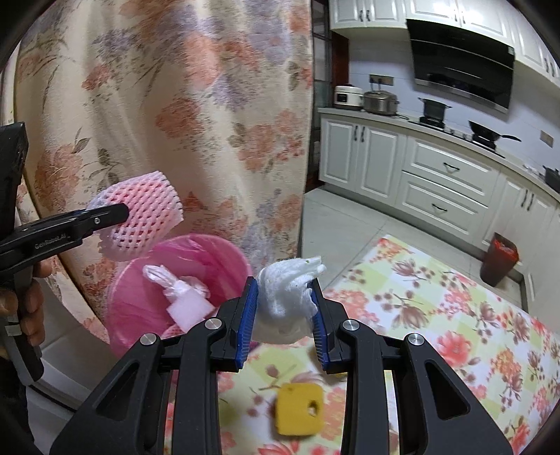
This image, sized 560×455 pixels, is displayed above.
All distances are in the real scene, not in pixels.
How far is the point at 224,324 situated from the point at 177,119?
1.074 feet

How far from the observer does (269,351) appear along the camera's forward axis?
267 mm

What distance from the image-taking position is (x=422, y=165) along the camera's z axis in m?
1.242

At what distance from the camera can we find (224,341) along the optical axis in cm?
7.2

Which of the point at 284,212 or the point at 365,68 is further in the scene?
the point at 365,68

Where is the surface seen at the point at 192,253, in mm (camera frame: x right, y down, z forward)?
(-158, 39, 361)

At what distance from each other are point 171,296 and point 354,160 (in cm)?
167.9

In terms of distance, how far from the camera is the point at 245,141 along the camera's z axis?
417mm

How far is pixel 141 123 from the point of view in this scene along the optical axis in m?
0.265

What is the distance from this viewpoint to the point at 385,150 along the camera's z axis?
4.623ft

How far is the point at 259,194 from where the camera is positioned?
50.5 centimetres

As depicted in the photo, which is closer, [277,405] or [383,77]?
[277,405]

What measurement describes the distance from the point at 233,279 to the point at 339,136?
1628 mm

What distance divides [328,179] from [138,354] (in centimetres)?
201.2

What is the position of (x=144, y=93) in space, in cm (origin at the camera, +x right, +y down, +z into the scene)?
(-21.9, -22.0, 24.1)

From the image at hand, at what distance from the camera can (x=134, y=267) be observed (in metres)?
0.313

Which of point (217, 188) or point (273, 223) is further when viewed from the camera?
point (273, 223)
